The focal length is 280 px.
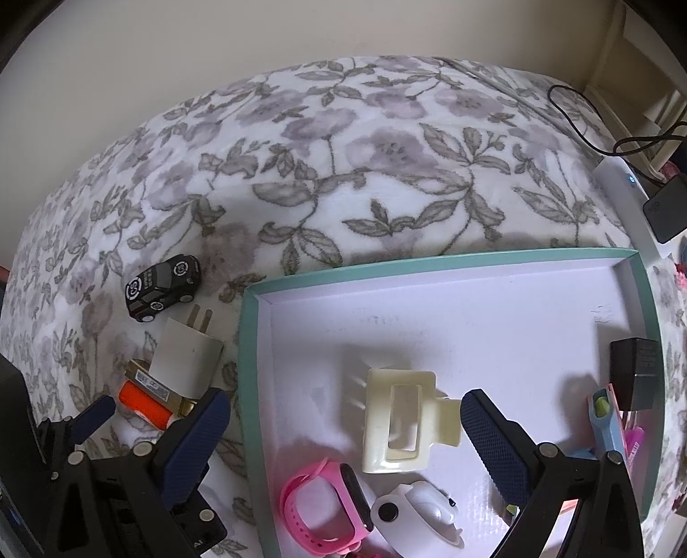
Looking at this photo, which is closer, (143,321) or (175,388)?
(175,388)

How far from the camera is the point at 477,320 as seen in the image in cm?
15.2

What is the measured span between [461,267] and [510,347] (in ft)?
0.191

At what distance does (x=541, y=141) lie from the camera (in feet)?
0.662

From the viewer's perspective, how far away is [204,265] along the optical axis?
0.193 meters

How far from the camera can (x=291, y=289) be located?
0.510 feet

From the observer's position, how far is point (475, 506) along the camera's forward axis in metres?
0.111

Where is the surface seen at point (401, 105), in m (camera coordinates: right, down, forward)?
(0.056, -0.172, 0.231)

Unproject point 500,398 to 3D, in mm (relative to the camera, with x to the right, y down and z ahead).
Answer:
(93, 68, 134)

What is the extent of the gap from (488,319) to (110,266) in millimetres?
336

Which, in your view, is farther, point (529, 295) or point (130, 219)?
point (130, 219)

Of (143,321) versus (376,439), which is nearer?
(376,439)

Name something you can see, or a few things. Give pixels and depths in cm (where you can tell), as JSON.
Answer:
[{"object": "black cable", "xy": [613, 153]}, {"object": "pink watch band", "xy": [324, 506]}, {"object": "shallow teal-rimmed white tray", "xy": [248, 375], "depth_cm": 13.6}, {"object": "white rounded gadget", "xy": [422, 524], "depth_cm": 8.1}, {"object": "black cube adapter", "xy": [637, 372]}]

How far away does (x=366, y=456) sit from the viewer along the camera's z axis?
0.108 meters

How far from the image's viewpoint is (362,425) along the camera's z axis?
0.140 meters

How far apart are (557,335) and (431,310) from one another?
0.092 meters

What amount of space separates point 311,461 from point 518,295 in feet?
0.536

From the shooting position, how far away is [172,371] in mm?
141
